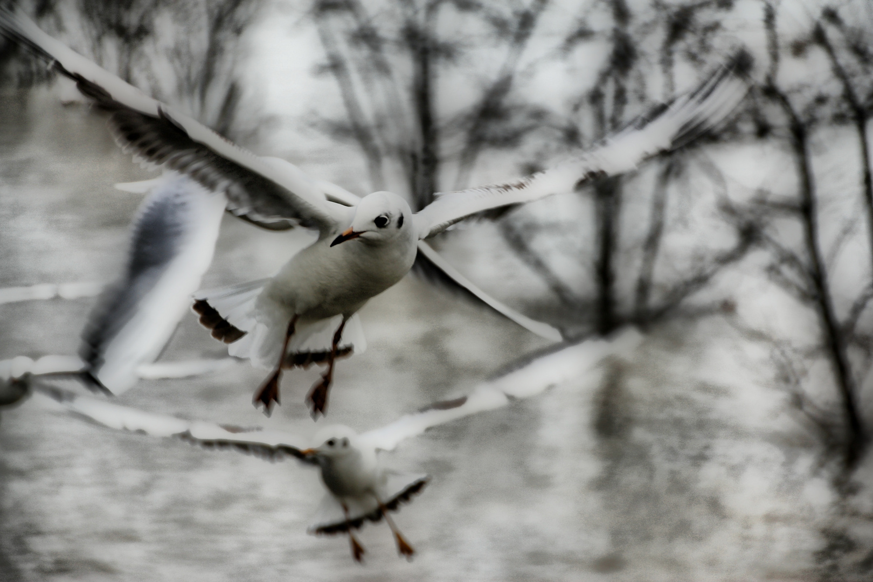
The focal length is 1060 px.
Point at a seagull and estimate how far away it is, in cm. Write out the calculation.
Pixel: (353, 447)
Edges: (43, 394), (632, 351)
Size in pixels = √((632 - 43)² + (394 - 351)²) = 591 px
True size ≈ 92.0 cm
Distance = focal length · true size / size in pixels = 1060 · 92.0 / 591 = 165.0 cm
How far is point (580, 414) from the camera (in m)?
1.719
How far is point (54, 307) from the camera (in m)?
1.693
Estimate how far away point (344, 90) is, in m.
1.724
